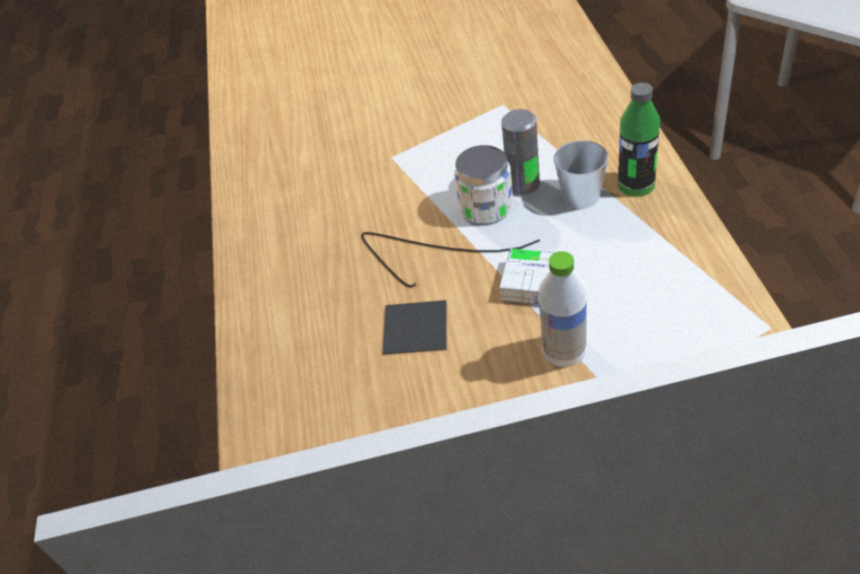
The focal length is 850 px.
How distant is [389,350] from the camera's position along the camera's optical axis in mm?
1171

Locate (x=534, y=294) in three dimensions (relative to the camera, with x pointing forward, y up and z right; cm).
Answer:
(117.9, -1.1, 14.6)

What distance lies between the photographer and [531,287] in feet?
3.87

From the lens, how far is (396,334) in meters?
1.19

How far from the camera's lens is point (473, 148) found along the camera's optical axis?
4.249ft

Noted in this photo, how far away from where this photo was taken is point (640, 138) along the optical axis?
4.028 feet

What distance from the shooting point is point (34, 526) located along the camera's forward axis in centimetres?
177.5

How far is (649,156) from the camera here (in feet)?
4.12

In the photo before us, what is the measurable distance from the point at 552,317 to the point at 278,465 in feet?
1.70

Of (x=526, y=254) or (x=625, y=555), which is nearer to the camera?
(x=625, y=555)

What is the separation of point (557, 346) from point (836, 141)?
1.53 m

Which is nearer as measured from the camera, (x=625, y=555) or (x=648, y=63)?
(x=625, y=555)

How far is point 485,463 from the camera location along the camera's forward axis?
0.64 metres

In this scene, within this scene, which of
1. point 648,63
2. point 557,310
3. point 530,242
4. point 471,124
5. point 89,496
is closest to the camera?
point 557,310

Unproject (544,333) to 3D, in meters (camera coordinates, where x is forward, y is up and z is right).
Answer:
(1.086, -0.059, 0.147)

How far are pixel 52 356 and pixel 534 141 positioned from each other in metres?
1.42

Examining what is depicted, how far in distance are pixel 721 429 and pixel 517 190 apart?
0.73 meters
